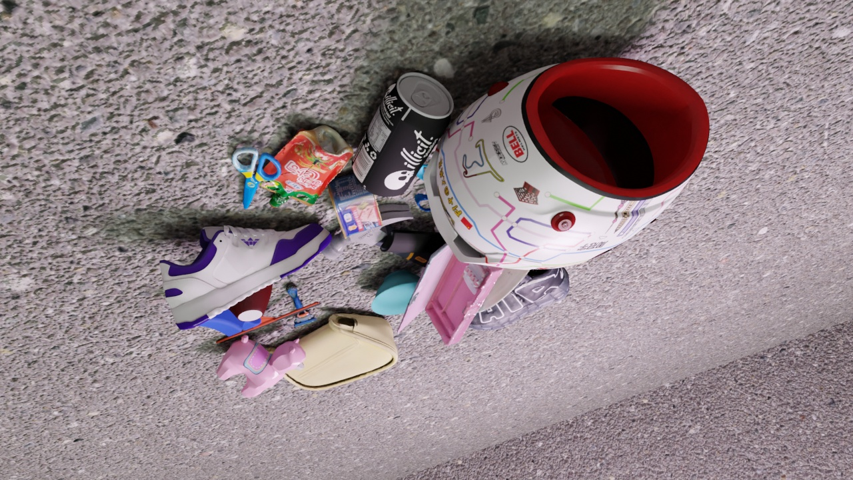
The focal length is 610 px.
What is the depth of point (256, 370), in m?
1.118
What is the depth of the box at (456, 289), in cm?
102.1
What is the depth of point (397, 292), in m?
1.091
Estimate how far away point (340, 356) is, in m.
1.192
